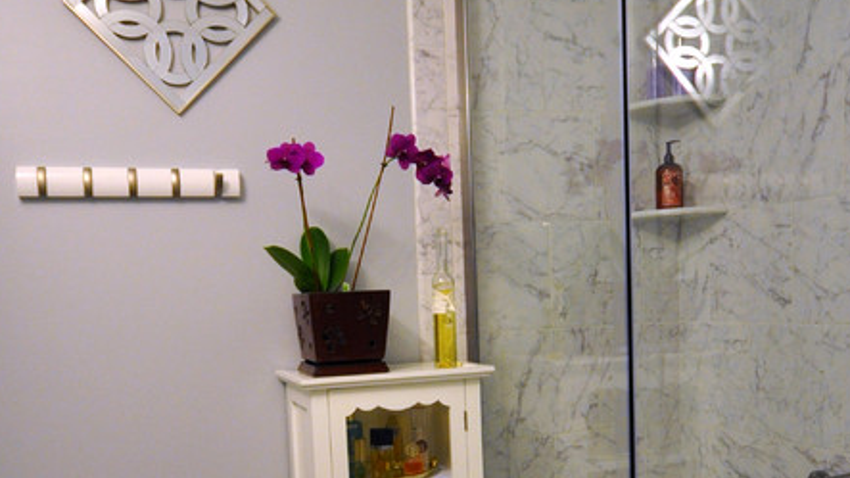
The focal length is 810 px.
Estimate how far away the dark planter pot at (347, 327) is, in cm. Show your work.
Endpoints: (296, 331), (388, 331)
Physical size ≈ 21.6 cm
Size in pixels = 388 − 296 = 92 px
Depth = focal length × physical size ÷ size in pixels = 810 × 21.6 ÷ 92 = 190.2 cm
